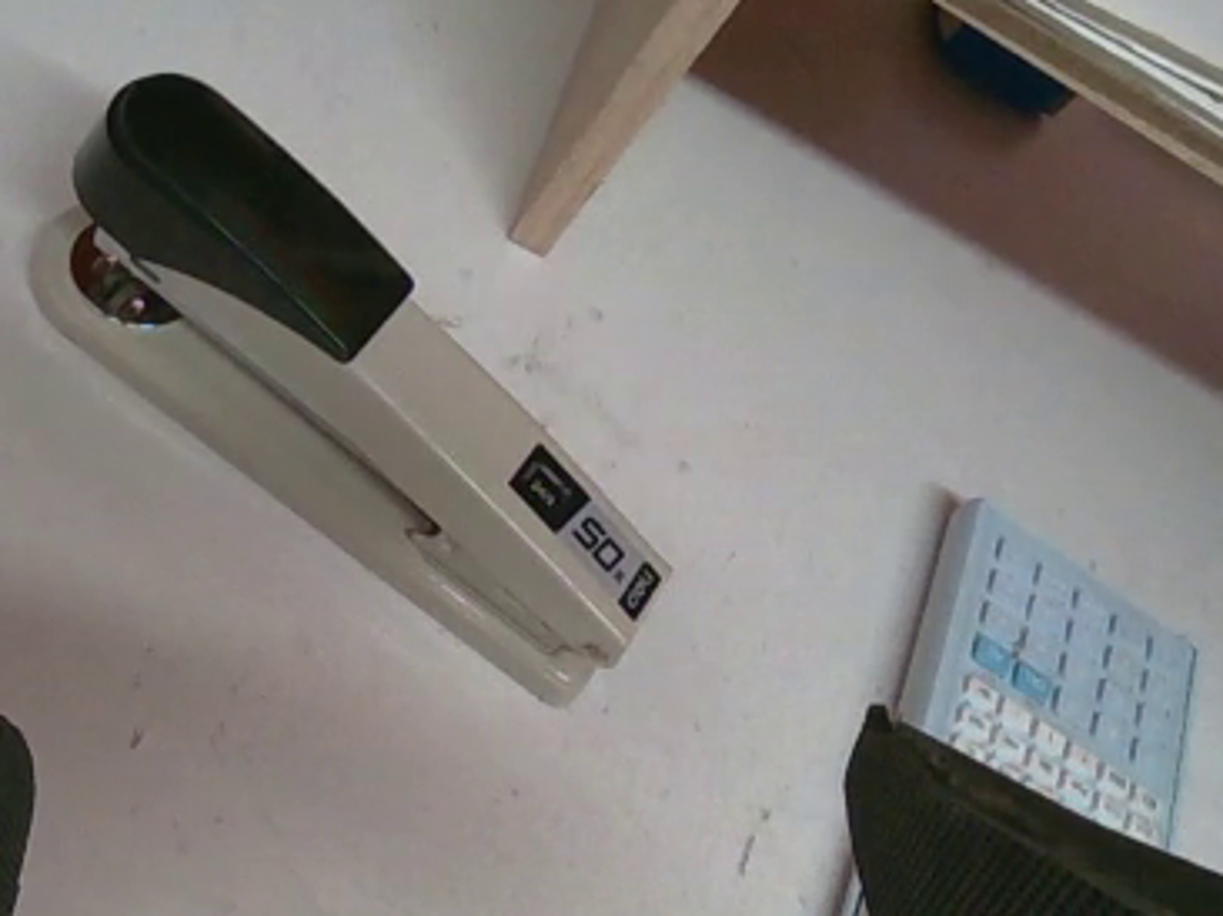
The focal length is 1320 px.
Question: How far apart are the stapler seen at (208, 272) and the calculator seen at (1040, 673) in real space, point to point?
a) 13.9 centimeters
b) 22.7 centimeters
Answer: b

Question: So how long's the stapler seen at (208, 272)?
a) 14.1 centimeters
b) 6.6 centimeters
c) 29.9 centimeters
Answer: a

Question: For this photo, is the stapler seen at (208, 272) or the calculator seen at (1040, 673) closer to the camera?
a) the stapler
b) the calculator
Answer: a

